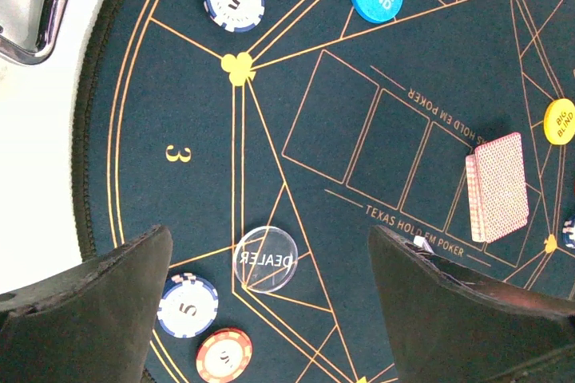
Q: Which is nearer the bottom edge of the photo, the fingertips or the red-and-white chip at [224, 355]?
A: the red-and-white chip at [224, 355]
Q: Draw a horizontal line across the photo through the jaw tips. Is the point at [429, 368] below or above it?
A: below
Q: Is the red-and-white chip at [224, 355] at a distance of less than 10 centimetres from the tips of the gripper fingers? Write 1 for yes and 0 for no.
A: 0
